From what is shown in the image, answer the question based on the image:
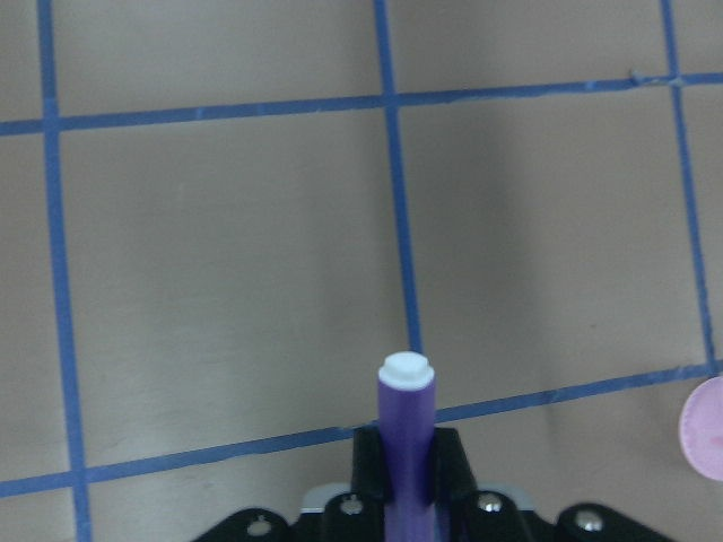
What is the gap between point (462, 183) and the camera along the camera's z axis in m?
0.41

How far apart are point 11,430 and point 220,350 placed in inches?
5.68

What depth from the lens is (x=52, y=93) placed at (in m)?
0.36

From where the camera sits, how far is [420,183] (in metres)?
0.40

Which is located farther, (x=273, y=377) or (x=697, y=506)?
(x=697, y=506)

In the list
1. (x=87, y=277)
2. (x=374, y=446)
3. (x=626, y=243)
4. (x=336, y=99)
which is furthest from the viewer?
(x=626, y=243)

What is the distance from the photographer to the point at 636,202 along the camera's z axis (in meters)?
0.43

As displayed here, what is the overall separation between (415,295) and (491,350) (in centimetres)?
7.3

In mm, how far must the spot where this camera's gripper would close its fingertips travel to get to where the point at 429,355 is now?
235

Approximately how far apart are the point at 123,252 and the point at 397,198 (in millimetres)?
199

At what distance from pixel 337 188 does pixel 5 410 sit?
0.27 meters

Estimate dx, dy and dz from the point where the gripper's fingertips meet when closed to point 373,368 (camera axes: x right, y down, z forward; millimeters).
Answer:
(-6, 13, 225)

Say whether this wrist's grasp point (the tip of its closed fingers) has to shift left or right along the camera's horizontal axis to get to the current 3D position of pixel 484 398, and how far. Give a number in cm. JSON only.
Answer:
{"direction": "right", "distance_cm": 7.8}

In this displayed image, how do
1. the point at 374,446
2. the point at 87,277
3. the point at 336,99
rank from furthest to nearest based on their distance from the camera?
the point at 336,99 → the point at 87,277 → the point at 374,446

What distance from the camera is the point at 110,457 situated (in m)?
0.35

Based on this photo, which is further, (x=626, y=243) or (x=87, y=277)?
(x=626, y=243)

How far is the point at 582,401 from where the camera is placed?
0.41 meters

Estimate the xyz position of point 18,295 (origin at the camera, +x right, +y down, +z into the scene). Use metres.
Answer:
(-0.234, 0.015, 0.353)

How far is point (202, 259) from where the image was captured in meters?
0.37

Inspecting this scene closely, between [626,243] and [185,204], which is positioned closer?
[185,204]

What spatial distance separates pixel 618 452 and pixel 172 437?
1.103 feet

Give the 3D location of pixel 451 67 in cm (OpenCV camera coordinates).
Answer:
(6.8, -16.1, 41.0)

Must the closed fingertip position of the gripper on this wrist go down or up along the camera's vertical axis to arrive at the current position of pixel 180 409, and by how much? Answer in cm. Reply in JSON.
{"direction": "down", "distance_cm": 3.7}

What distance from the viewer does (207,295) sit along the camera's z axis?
1.217ft

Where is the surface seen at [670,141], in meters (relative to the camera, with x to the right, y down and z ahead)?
(0.255, -0.109, 0.435)

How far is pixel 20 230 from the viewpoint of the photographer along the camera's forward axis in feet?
1.17

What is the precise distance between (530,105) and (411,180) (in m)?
0.12
